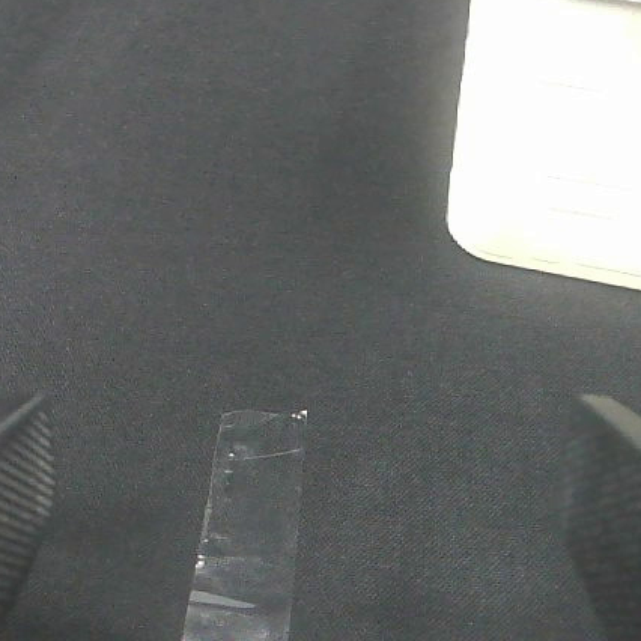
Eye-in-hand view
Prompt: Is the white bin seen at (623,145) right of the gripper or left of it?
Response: right

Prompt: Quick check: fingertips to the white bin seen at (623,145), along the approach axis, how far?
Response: ~24.1 centimetres

